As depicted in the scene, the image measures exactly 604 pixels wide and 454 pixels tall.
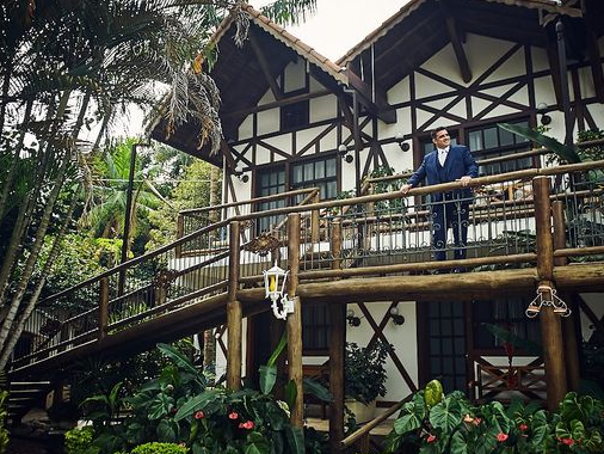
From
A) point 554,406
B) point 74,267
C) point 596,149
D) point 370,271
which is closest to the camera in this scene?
point 554,406

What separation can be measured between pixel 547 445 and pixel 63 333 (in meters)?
8.85

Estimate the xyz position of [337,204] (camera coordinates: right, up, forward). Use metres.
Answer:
(0.46, 0.29, 7.74)

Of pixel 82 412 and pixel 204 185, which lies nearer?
pixel 82 412

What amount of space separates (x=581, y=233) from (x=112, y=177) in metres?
22.7

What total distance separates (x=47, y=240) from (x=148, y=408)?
749 centimetres

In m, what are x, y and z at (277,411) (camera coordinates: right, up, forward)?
(-0.32, -2.46, 7.93)

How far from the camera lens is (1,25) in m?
7.53

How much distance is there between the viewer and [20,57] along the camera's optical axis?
26.5 feet

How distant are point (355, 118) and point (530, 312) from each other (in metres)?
6.05

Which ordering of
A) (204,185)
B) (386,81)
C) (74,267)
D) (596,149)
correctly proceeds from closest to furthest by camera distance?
(596,149)
(386,81)
(74,267)
(204,185)

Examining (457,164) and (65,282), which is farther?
(65,282)

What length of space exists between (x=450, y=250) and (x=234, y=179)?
843cm

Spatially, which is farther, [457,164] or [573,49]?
[573,49]

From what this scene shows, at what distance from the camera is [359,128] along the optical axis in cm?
1236

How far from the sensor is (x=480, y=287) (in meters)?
6.95

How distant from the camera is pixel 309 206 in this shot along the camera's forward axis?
8.13m

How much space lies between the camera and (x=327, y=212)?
10023 mm

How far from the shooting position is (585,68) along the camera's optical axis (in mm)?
10595

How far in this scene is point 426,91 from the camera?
12225 mm

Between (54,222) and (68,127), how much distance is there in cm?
375

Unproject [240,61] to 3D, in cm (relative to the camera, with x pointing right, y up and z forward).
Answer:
(-143, 385, 1387)

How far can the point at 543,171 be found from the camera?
6.49 m
